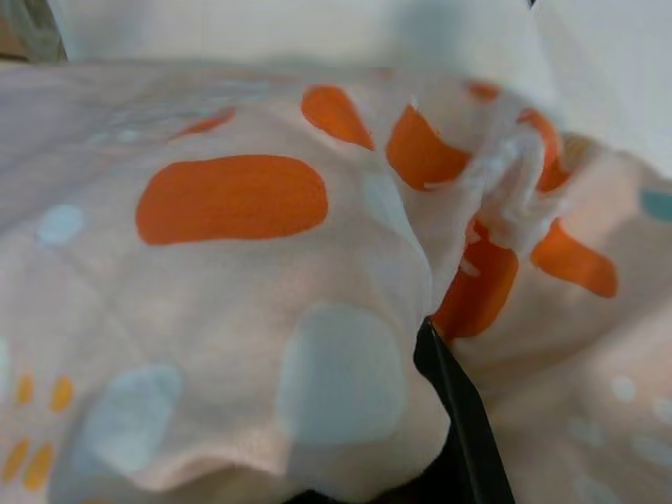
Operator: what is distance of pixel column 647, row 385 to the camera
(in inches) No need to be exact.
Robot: Roughly 3 in.
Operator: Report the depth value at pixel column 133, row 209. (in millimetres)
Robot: 72 mm from the camera.
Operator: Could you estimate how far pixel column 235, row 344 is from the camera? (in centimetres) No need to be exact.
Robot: Pixel column 235, row 344 sits about 6 cm away.
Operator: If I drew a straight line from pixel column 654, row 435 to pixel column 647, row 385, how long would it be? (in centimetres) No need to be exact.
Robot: Around 1 cm.
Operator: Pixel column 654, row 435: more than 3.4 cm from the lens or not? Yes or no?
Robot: Yes.
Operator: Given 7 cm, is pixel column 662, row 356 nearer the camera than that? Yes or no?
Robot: No.
